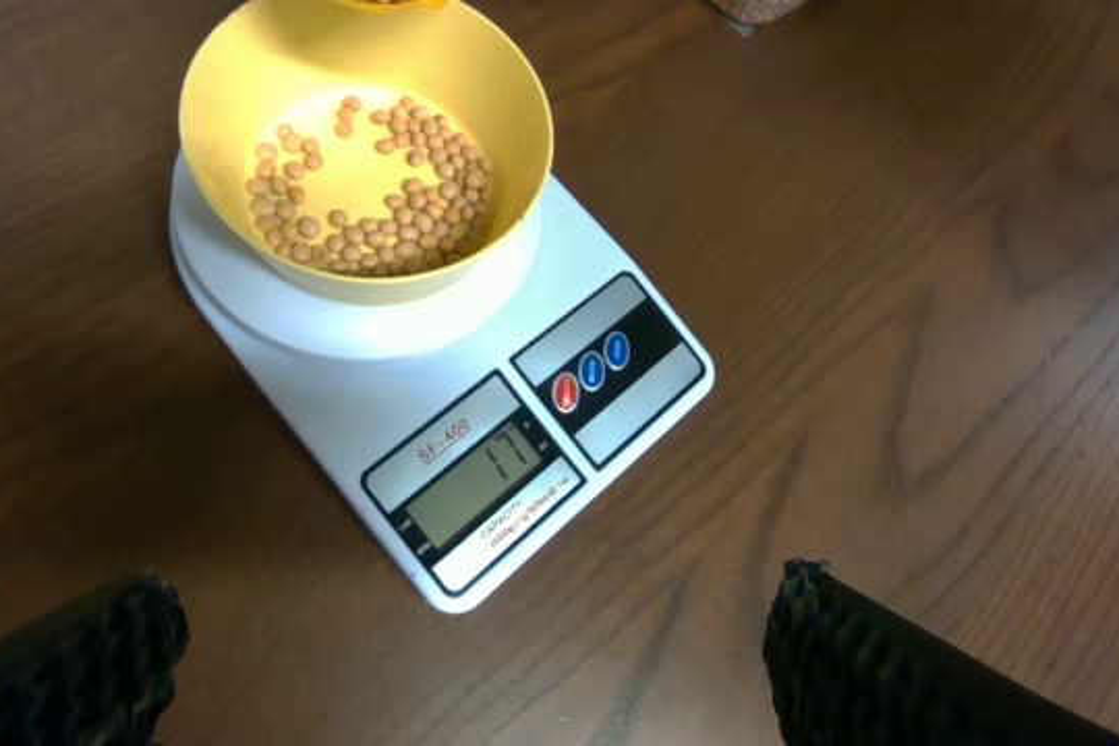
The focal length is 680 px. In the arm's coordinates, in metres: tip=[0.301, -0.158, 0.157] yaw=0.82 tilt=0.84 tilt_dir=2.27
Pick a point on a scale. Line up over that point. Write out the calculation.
Scale: at (645, 330)
Spot straight below the gripper: (415, 628)
Offset right in the image ≈ 0.088 m
Offset up in the image ≈ 0.117 m
Image right, in the arm's axes = (cos(yaw), sin(yaw)) = (cos(0.82), sin(0.82)) = (0.682, 0.731)
Image up, in the arm's axes = (-sin(yaw), cos(yaw)) = (-0.731, 0.682)
Move = offset right * image right + offset up * image up = 0.088 * (0.682, 0.731) + 0.117 * (-0.731, 0.682) = (-0.026, 0.144) m
Target = tip + move = (0.301, -0.158) + (-0.026, 0.144) = (0.275, -0.014) m
Distance to move = sqrt((-0.026)^2 + 0.144^2) = 0.146 m
Lined up before the move (within 0.02 m)? 0.146 >= 0.02, so no
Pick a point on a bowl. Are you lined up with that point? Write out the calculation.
Bowl: at (228, 83)
Spot straight below the gripper: (415, 628)
Offset right in the image ≈ -0.075 m
Offset up in the image ≈ 0.170 m
Image right, in the arm's axes = (cos(yaw), sin(yaw)) = (cos(0.82), sin(0.82)) = (0.682, 0.731)
Image up, in the arm's axes = (-sin(yaw), cos(yaw)) = (-0.731, 0.682)
Move = offset right * image right + offset up * image up = -0.075 * (0.682, 0.731) + 0.170 * (-0.731, 0.682) = (-0.175, 0.061) m
Target = tip + move = (0.301, -0.158) + (-0.175, 0.061) = (0.126, -0.097) m
Distance to move = sqrt((-0.175)^2 + 0.061^2) = 0.185 m
Lined up (within 0.02 m)? 0.185 >= 0.02, so no
